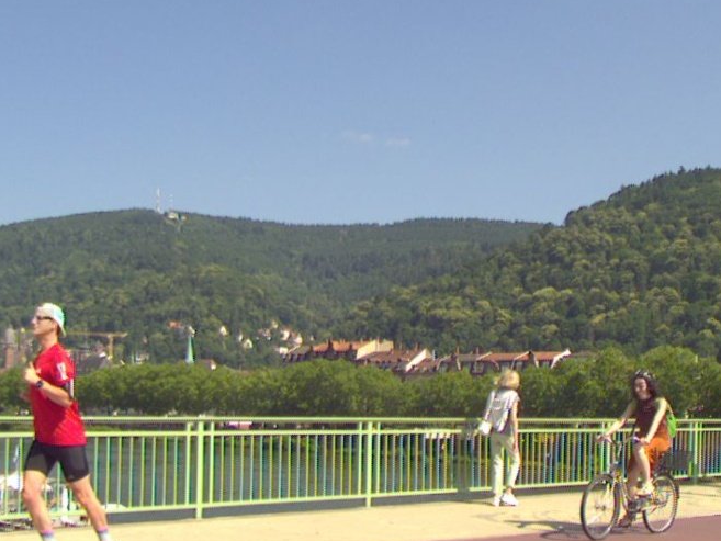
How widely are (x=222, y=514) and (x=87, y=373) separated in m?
4.45

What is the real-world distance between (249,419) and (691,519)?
526 centimetres

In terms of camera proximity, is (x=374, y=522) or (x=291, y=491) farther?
(x=291, y=491)

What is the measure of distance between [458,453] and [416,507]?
4.40 feet

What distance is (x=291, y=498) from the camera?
12.1m

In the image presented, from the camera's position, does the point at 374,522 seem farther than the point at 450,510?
No

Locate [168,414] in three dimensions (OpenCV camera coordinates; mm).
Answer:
(-1975, 1415, 11010)

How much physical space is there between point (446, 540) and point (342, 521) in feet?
4.73

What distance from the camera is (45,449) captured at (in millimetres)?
7694

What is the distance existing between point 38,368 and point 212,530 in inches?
135

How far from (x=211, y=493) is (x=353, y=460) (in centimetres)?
208

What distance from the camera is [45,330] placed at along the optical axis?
24.6 ft

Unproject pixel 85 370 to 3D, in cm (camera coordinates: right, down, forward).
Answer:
(-194, 67, 759)

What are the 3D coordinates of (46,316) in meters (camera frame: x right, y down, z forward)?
(-2.16, 0.31, 7.44)

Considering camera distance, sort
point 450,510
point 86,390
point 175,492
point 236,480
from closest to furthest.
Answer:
point 86,390, point 175,492, point 236,480, point 450,510

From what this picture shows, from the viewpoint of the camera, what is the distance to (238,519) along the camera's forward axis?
11.1 meters

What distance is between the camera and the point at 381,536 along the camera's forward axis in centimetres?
1020

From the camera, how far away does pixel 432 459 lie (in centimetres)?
1369

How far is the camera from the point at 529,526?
11353 mm

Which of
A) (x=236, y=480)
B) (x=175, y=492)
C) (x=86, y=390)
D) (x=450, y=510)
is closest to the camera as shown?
(x=86, y=390)

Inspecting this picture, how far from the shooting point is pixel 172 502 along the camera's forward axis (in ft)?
36.1

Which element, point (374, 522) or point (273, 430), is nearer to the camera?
point (374, 522)

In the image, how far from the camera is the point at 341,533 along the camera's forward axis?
407 inches
